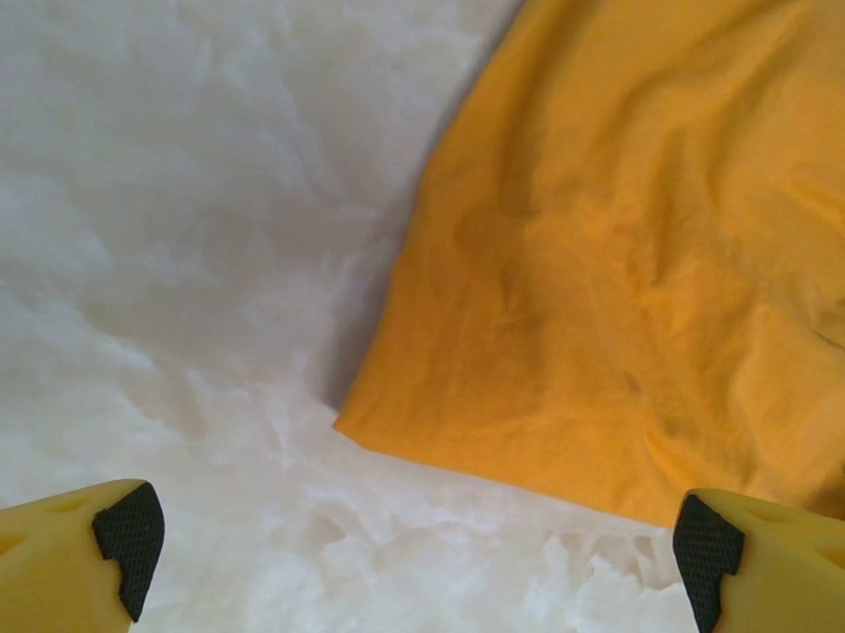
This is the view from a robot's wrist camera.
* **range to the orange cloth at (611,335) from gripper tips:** 14.2 centimeters
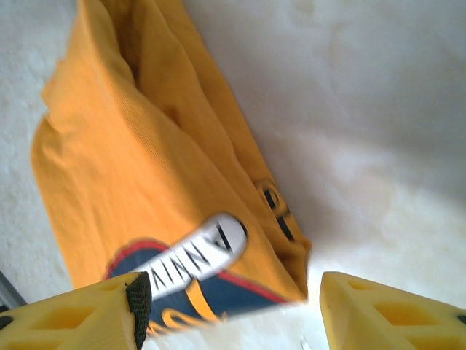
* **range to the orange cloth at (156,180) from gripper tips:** 5.5 centimeters
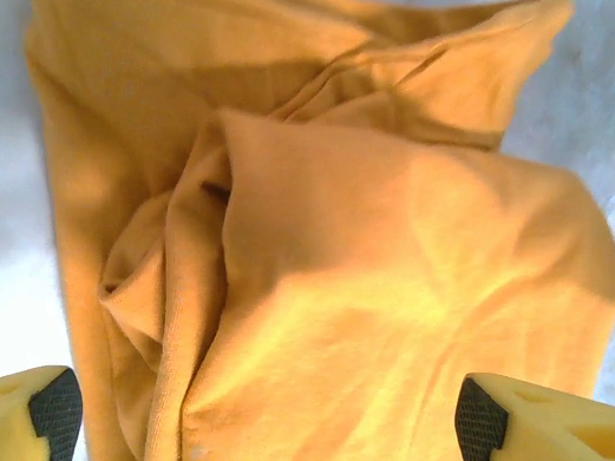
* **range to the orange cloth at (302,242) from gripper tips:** 3.6 centimeters
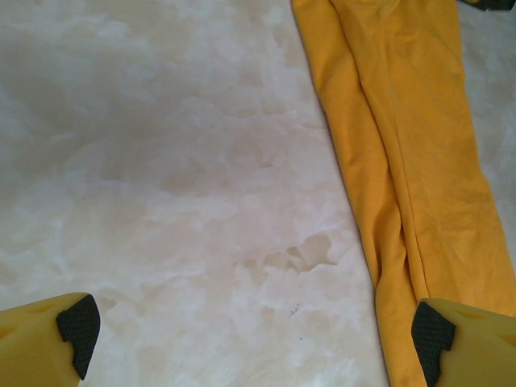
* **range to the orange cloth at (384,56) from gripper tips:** 28.8 centimeters
